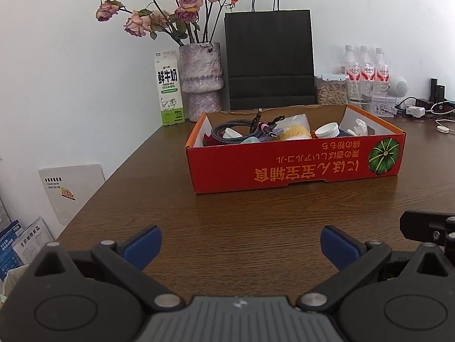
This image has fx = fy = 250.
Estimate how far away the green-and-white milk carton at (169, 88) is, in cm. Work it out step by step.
Physical span ≈ 7.1 cm
Edge pixels: (157, 90), (180, 87)
Span in pixels = √((180 − 157)² + (90 − 87)²) = 23 px
Distance = focal length × physical span / span in pixels = 250 × 7.1 / 23 = 77.2 cm
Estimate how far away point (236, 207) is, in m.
0.321
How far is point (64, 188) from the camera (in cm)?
99.6
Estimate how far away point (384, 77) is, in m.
0.736
